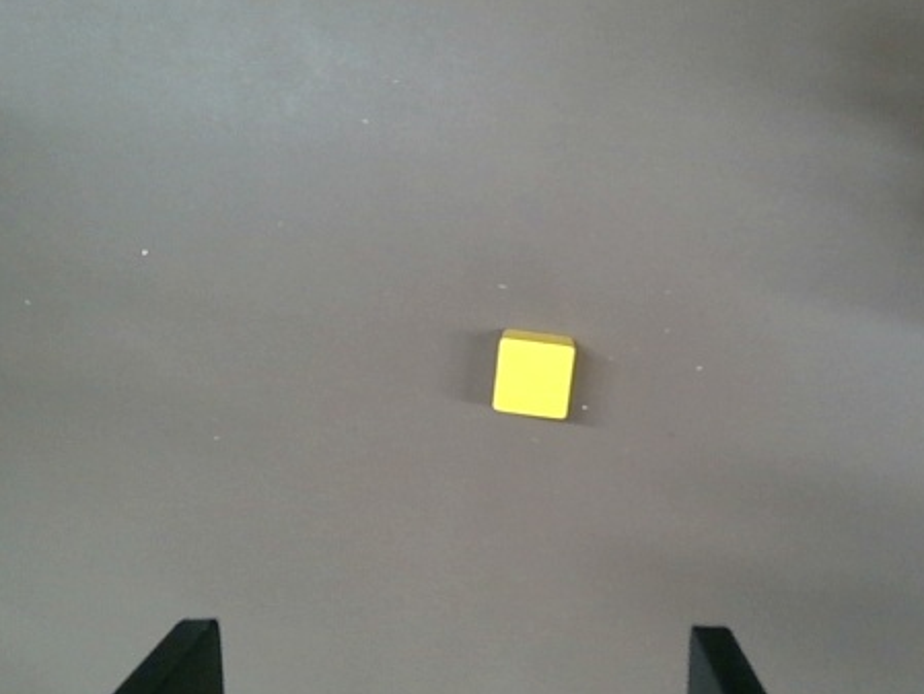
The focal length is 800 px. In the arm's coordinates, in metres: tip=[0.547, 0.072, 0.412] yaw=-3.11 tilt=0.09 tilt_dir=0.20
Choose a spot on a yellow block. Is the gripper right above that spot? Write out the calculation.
Yellow block: pixel (536, 363)
Where the gripper would land: (541, 371)
Gap right in the image ≈ -0.004 m
Gap up in the image ≈ 0.006 m
Image right, in the arm's axes = (cos(yaw), sin(yaw)) = (cos(-3.11), sin(-3.11)) = (-1.000, -0.032)
Image up, in the arm's axes = (-sin(yaw), cos(yaw)) = (0.032, -1.000)
Move = gap right × image right + gap up × image up = -0.004 × (-1.000, -0.032) + 0.006 × (0.032, -1.000) = (0.004, -0.006) m
Goal = tip + move = (0.547, 0.072) + (0.004, -0.006) = (0.551, 0.066) m
Length of the move = √(0.004² + (-0.006)²) = 0.007 m
Lined up (within 0.02 m)? 0.007 < 0.02, so yes
